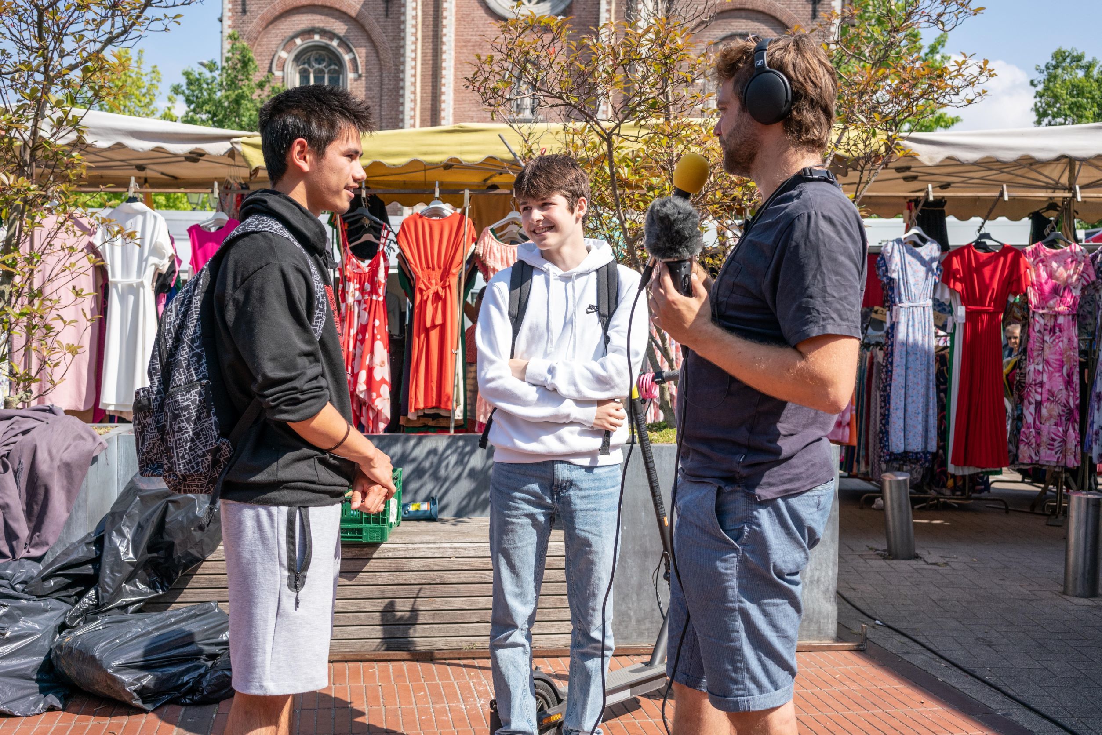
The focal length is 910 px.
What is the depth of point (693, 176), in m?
2.30
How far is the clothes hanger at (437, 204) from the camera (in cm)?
673.0
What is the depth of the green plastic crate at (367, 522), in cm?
439.1
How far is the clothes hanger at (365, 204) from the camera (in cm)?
683.6
